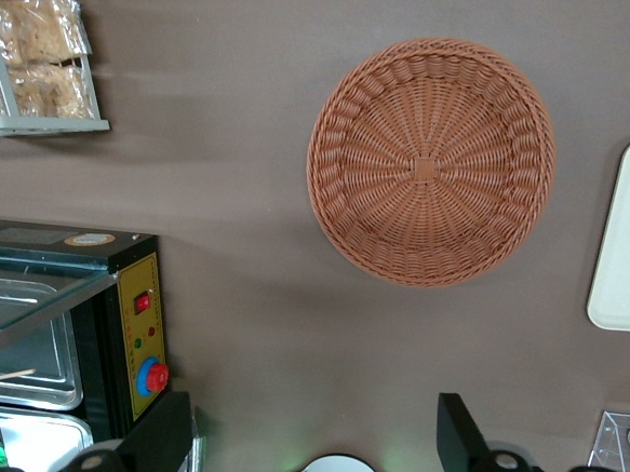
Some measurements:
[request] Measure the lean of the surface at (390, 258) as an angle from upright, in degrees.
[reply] 37°
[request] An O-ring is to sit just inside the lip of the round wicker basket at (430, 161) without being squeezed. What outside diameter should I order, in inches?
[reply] 10.8 inches
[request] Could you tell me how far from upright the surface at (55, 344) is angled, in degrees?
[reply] 79°
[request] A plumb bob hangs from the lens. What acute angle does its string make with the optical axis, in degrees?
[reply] 18°
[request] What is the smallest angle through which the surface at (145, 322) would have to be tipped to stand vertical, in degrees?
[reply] 2°
